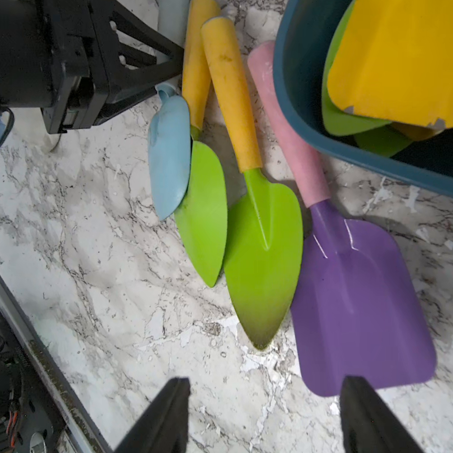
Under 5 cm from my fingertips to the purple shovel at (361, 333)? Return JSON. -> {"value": false}
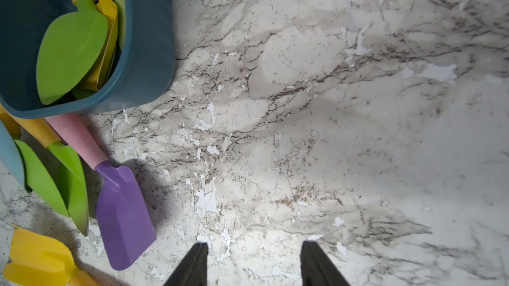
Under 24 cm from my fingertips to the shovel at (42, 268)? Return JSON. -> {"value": false}
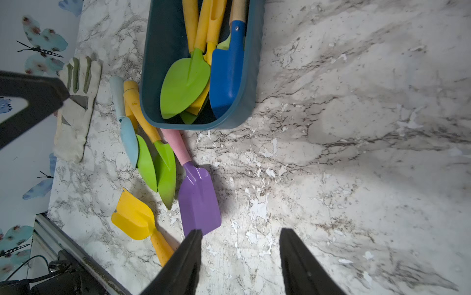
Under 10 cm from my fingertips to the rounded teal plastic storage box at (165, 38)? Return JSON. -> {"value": false}
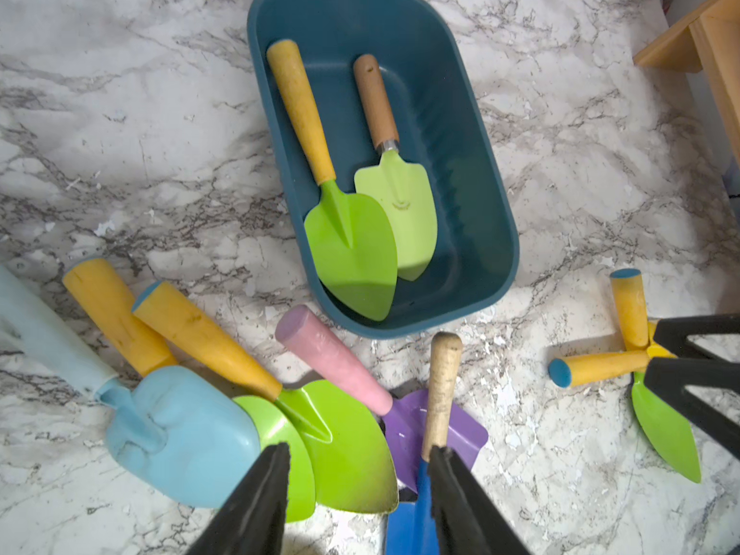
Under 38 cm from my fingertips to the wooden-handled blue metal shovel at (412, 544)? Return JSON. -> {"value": true}
